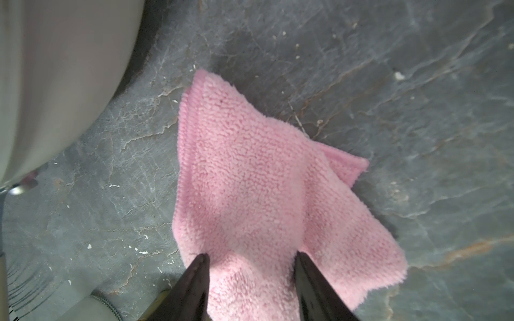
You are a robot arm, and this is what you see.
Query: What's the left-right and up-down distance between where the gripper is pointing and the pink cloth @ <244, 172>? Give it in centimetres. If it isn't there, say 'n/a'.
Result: 0.5 centimeters to the left, then 3.8 centimeters up
